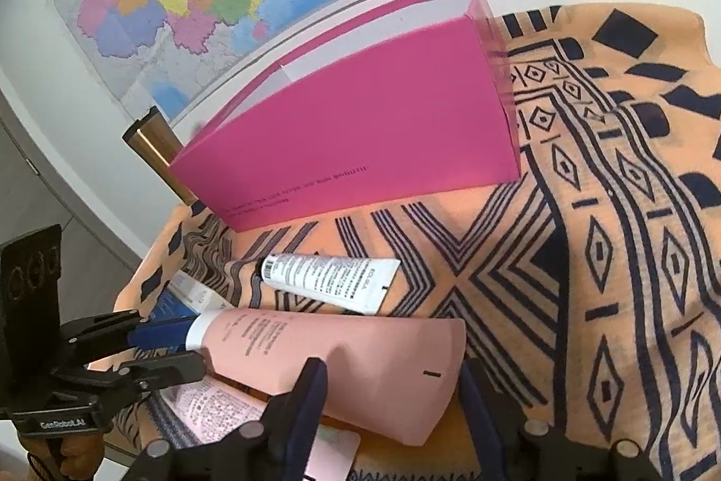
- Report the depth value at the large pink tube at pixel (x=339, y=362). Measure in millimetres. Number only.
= 130
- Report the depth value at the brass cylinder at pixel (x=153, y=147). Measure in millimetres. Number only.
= 409
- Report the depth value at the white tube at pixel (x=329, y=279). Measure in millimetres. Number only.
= 183
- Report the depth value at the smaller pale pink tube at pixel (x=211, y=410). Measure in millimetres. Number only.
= 146
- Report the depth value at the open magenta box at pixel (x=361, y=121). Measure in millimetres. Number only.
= 172
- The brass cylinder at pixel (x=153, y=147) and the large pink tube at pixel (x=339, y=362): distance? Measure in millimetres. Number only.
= 539
